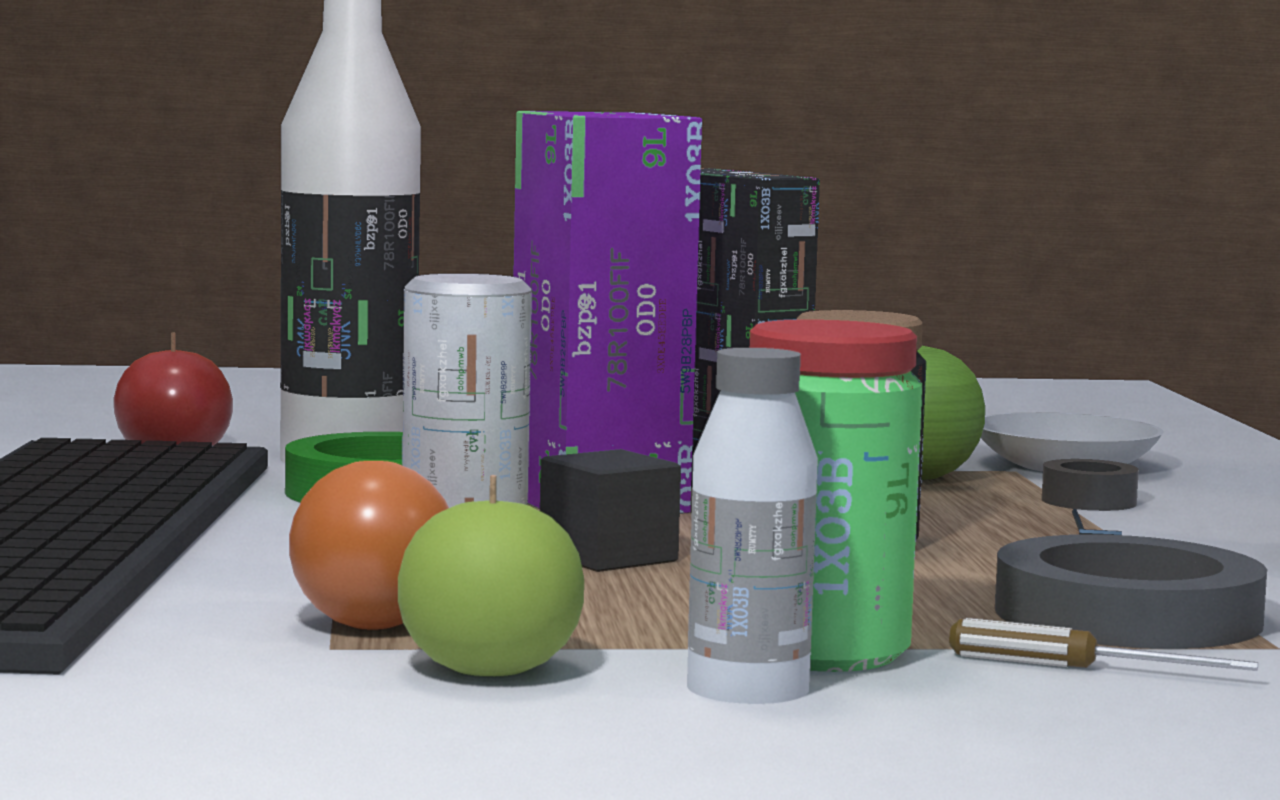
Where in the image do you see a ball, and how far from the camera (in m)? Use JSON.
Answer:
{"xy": [359, 539], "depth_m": 0.921}

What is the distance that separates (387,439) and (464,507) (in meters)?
0.406

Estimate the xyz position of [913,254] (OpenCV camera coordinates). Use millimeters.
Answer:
(440, -234, 3865)

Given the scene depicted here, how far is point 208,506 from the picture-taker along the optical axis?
1.138m

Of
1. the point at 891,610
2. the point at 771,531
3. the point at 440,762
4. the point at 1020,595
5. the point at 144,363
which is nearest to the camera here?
the point at 440,762

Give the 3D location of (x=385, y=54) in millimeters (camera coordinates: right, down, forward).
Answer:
(-139, -188, 1308)

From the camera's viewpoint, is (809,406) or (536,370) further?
(536,370)

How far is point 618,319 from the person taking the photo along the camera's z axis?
1.181m

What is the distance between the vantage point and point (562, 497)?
1.087 meters

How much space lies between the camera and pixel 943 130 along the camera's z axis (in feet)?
12.561

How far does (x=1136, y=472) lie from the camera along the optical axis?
126.1 cm

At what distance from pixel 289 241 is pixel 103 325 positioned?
2.969 meters

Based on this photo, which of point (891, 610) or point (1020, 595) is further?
point (1020, 595)

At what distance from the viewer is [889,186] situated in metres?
3.859

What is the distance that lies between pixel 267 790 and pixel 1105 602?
0.370 metres

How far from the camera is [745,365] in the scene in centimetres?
85.2

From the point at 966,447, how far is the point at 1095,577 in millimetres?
334

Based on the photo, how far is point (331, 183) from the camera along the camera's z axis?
50.77 inches
